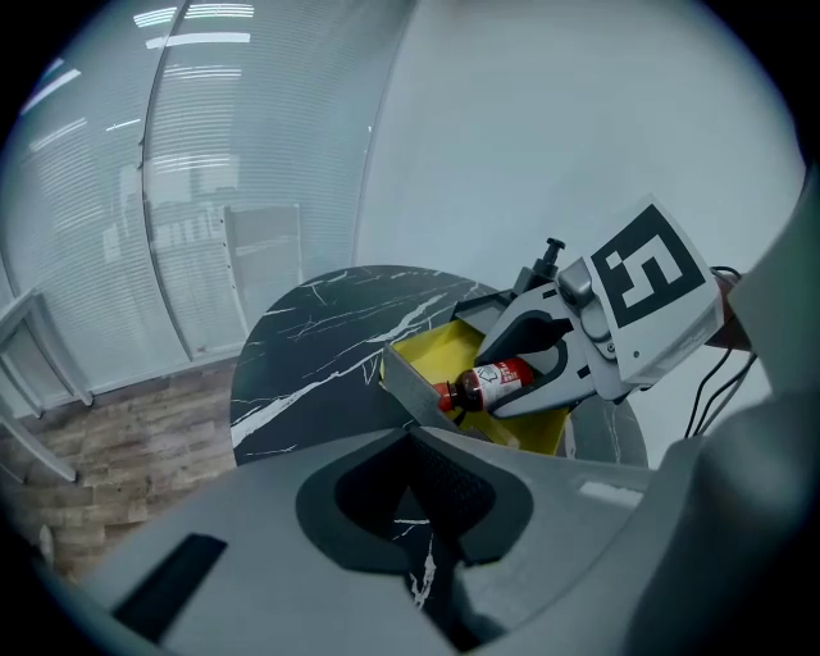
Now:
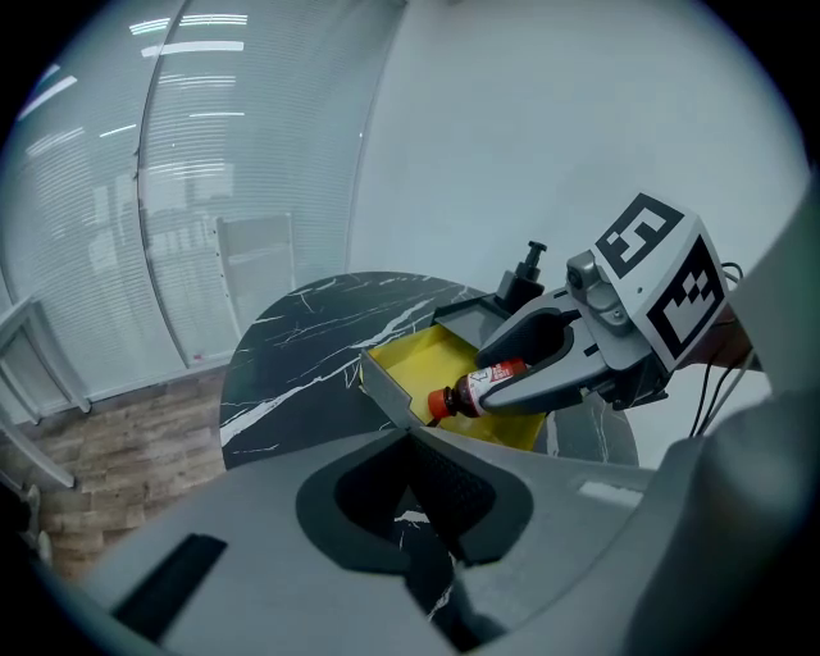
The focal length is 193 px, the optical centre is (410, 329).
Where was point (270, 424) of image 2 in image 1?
[286, 423]
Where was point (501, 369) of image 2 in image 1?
moved
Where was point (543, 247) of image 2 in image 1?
[562, 245]
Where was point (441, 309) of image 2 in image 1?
[461, 304]
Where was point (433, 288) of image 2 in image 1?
[445, 283]
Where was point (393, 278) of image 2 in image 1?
[405, 272]
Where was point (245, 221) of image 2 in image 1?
[253, 211]
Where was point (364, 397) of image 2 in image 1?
[384, 394]
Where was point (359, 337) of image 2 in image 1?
[375, 331]
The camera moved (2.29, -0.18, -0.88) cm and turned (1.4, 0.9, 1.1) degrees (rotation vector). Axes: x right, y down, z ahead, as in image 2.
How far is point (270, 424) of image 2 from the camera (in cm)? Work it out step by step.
Match in image 1: (286, 423)
Lens distortion: too large to triangulate
Estimated depth ~ 15.8 cm
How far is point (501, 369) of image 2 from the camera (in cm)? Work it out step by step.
Match in image 1: it moved, so can't triangulate
Estimated depth ~ 16.8 cm
